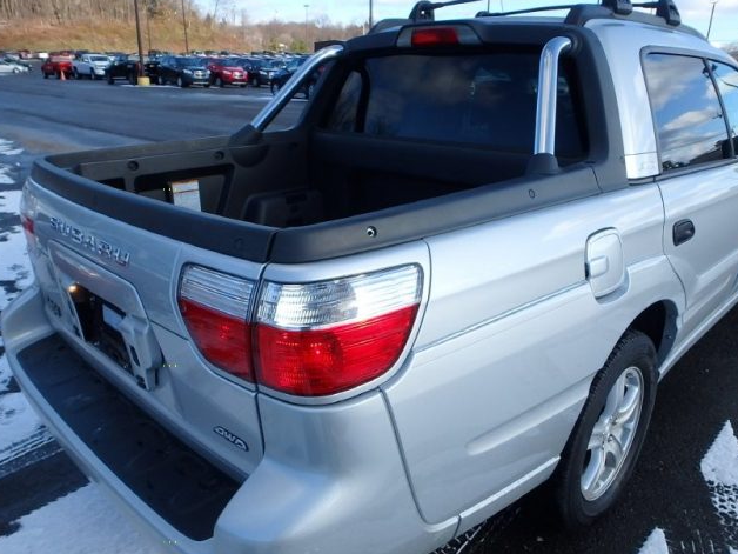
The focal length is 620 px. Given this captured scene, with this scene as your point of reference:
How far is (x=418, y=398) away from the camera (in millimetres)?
1504

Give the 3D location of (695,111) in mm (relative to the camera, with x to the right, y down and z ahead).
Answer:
(1491, -757, 2820)

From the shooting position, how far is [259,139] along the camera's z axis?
136 inches

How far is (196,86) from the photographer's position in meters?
35.1

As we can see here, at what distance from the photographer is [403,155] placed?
3.04m

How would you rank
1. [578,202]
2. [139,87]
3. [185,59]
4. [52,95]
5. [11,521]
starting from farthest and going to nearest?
[185,59], [139,87], [52,95], [11,521], [578,202]

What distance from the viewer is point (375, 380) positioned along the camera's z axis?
145 centimetres

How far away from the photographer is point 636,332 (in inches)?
93.1

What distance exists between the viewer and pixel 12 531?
7.99 ft

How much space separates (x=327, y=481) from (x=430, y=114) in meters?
2.02

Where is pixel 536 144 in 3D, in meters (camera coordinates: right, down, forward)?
(0.58, -0.46, 2.14)

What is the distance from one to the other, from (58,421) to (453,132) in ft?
6.50

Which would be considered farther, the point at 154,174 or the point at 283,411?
the point at 154,174

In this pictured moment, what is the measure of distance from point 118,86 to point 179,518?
128 feet

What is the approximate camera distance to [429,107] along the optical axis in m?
2.99

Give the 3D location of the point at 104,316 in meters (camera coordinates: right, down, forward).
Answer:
(-0.89, 0.14, 2.13)

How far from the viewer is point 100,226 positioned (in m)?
1.98

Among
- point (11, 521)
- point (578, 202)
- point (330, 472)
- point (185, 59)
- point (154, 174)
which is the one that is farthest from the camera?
point (185, 59)

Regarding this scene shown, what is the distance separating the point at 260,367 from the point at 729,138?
2767 mm

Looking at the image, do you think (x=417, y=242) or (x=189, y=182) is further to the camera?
(x=189, y=182)

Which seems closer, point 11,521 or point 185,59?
point 11,521

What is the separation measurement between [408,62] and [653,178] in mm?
1325

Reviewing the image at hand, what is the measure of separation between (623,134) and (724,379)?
2016 mm
